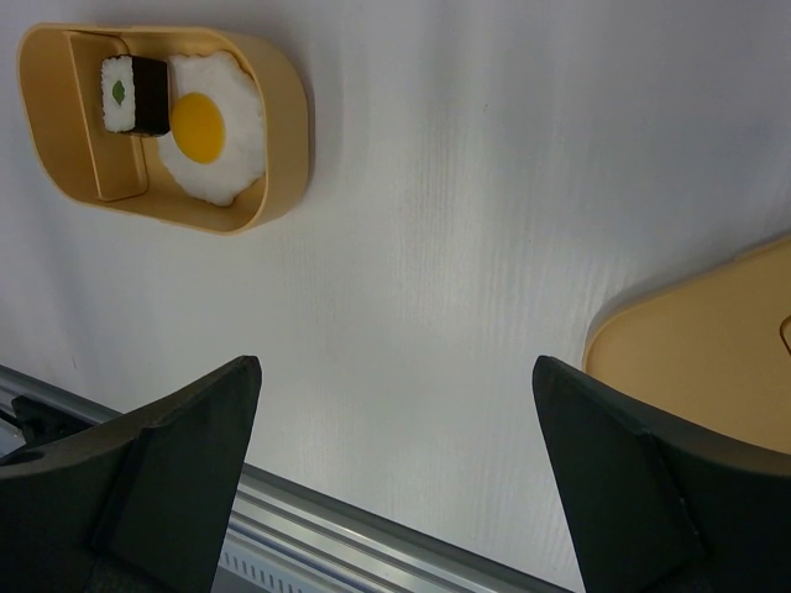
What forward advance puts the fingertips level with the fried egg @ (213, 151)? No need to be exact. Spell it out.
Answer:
seventeen centimetres
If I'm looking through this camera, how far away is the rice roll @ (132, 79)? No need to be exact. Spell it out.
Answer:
twenty-six centimetres
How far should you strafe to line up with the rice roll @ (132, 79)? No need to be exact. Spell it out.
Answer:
fourteen centimetres to the left
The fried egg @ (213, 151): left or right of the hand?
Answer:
left
